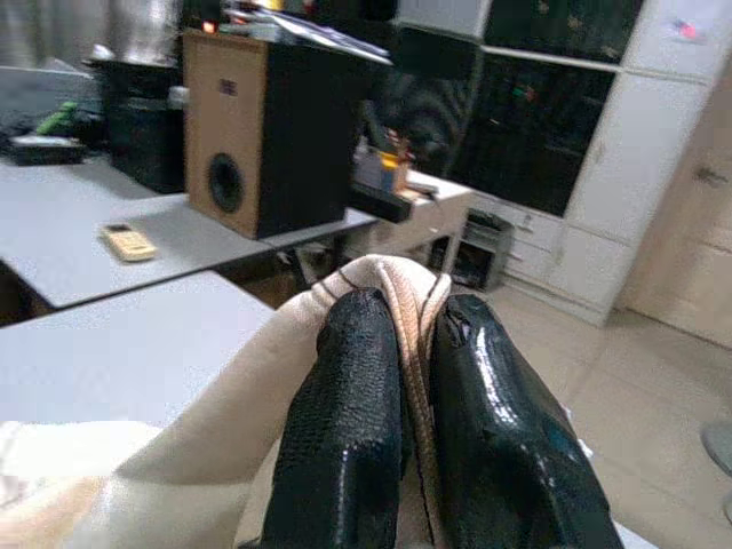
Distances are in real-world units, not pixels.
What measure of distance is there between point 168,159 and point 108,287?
1.295 ft

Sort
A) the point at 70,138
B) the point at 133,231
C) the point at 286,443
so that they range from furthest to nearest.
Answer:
the point at 70,138 > the point at 133,231 > the point at 286,443

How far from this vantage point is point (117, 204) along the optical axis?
89.2 cm

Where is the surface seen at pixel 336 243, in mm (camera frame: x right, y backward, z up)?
(-81, -1092, 75)

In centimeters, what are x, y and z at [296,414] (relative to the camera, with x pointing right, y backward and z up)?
(-1.0, -6.5, -2.0)

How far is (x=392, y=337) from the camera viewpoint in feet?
0.251

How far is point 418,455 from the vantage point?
0.244ft

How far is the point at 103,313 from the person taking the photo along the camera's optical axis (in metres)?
0.598

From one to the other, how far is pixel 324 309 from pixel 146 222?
85.7 cm

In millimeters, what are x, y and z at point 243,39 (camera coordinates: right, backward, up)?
(-216, -771, 396)

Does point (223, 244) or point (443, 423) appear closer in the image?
point (443, 423)

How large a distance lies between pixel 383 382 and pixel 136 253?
2.533 ft

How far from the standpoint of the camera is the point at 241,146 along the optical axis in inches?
31.55

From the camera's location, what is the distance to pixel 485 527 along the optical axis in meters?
0.061

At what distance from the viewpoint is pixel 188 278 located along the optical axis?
0.714 m

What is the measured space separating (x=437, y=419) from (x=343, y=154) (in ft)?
3.043

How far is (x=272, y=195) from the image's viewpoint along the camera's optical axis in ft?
2.822

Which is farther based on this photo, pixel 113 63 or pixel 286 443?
pixel 113 63

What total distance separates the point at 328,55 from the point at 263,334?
0.824 m

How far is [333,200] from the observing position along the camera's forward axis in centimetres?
99.9

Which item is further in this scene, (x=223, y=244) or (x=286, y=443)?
(x=223, y=244)

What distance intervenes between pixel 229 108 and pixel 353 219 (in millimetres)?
380

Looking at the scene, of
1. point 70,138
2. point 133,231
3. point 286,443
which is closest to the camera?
point 286,443
